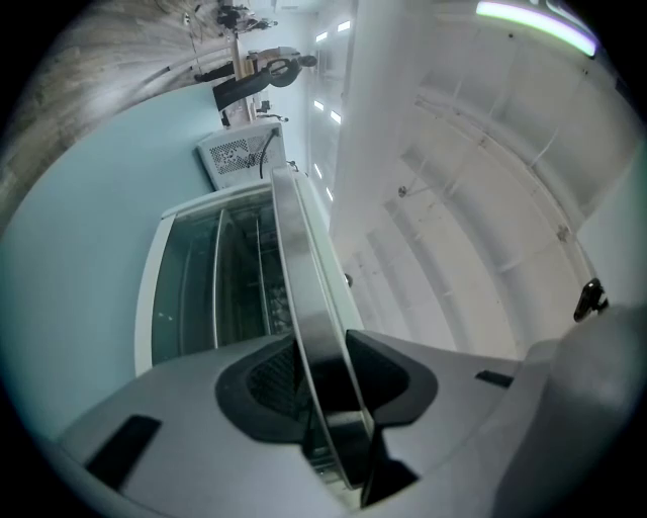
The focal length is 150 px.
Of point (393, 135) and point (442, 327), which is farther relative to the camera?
point (442, 327)

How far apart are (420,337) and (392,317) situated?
3.741 ft

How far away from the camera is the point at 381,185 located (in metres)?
3.394

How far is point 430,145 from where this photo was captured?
1997 millimetres

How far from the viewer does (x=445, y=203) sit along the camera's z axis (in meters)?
2.118

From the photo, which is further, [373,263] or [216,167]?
[373,263]

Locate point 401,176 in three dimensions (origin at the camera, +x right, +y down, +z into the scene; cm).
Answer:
(171.3, -176.8, 290.9)

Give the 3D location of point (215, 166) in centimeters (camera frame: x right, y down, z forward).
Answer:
(-30.8, -26.0, 34.5)

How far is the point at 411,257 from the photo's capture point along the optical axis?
343.5 cm

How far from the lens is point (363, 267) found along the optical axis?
5.666 meters

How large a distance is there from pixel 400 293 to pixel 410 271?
0.856m

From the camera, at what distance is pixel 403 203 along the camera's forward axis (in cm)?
329.8

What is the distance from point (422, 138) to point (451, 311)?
3467 millimetres

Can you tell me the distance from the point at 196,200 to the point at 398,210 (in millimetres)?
4115

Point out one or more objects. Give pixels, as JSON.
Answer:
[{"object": "metal door handle", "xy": [302, 273]}]

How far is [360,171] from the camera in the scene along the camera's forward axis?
292.5 centimetres

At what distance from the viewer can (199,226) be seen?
0.202 metres

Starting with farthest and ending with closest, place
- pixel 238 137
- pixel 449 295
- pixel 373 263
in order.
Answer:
pixel 373 263 > pixel 449 295 > pixel 238 137
